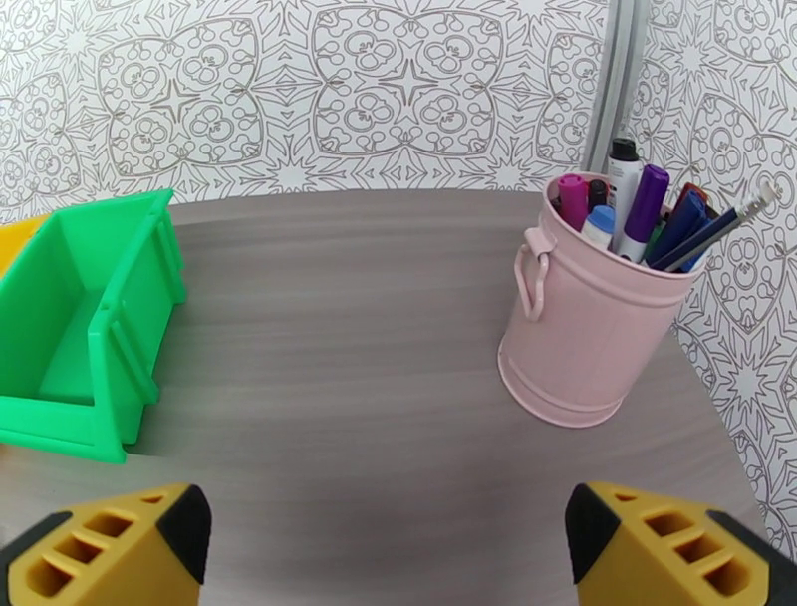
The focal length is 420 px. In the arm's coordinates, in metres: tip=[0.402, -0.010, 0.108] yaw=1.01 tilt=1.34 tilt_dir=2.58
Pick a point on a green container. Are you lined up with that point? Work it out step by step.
Green container: pixel (90, 295)
Going straight down, the gripper lands at: (399, 587)
Error right in the picture ≈ -0.255 m
Error up in the picture ≈ 0.181 m
Picture right, in the arm's axes = (cos(yaw), sin(yaw)) = (cos(1.01), sin(1.01)) = (0.532, 0.847)
Picture up, in the arm's axes = (-sin(yaw), cos(yaw)) = (-0.847, 0.532)
Move = error right × picture right + error up × picture up = -0.255 × (0.532, 0.847) + 0.181 × (-0.847, 0.532) = (-0.289, -0.120) m
Goal = tip + move = (0.402, -0.010) + (-0.289, -0.120) = (0.113, -0.130) m
Length of the move = √((-0.289)² + (-0.120)²) = 0.313 m
Lined up (within 0.02 m)? 0.313 ≥ 0.02, so no
